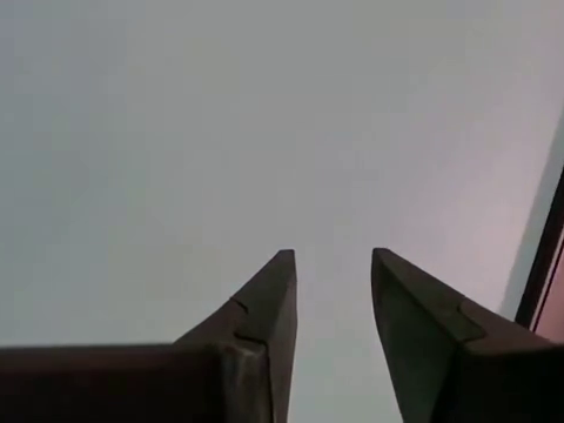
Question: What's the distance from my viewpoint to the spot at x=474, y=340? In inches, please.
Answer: 2.3 in

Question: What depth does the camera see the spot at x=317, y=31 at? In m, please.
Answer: 0.214 m

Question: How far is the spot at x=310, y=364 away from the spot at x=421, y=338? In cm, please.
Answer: 19.9 cm

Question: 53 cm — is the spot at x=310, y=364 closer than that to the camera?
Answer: Yes

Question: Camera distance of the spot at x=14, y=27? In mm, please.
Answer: 154 mm

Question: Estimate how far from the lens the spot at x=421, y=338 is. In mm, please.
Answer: 72 mm

